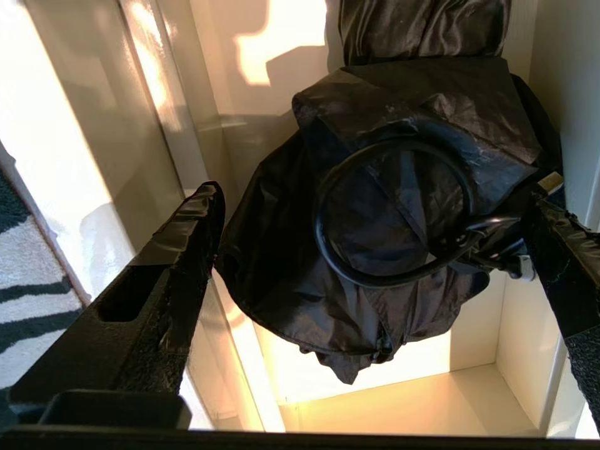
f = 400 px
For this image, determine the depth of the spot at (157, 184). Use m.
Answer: The camera is 0.146 metres from the spot at (157, 184).
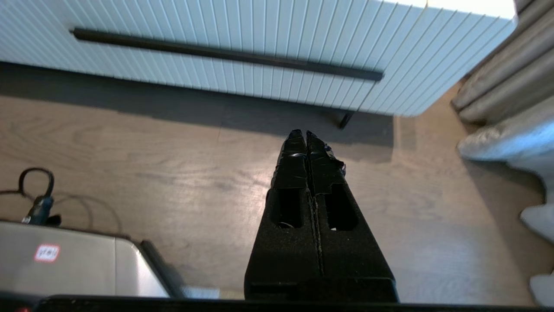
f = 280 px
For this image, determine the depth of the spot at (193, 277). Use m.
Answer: The camera is 0.636 metres from the spot at (193, 277).
